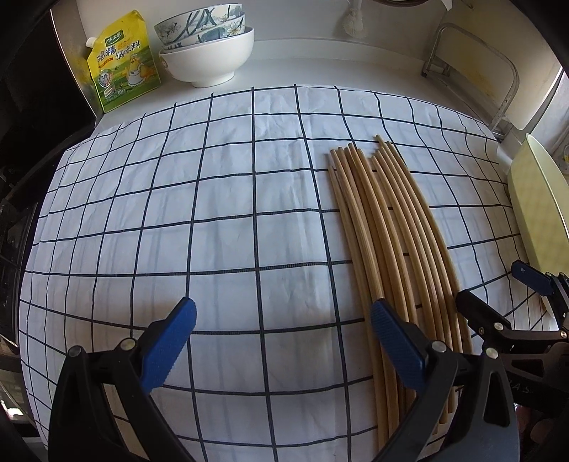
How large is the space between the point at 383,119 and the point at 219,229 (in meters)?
0.207

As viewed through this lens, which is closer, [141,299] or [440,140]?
[141,299]

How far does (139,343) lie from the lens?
0.065 metres

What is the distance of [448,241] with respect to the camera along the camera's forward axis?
5.65 inches

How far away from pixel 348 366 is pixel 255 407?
2.38 inches

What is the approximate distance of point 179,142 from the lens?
0.183 meters

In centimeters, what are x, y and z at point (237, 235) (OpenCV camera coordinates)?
(-3.1, -0.2, 14.4)

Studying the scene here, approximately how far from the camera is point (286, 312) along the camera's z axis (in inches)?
4.85

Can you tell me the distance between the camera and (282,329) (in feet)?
0.391

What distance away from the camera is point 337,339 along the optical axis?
11.6cm

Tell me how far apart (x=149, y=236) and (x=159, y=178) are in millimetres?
57

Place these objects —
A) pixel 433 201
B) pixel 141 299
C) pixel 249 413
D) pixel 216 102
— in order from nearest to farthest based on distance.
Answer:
pixel 249 413
pixel 141 299
pixel 433 201
pixel 216 102

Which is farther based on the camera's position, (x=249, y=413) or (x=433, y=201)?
(x=433, y=201)

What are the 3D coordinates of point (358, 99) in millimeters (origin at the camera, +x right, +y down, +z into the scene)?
(82, -152, 194)

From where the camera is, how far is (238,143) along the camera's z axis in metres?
0.180

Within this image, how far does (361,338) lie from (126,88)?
461 mm

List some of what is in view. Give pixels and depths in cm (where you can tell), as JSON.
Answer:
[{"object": "black grid", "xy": [212, 213], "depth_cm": 15.1}, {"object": "yellow seasoning pouch", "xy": [121, 64]}]

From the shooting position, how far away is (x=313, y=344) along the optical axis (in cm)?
11.5
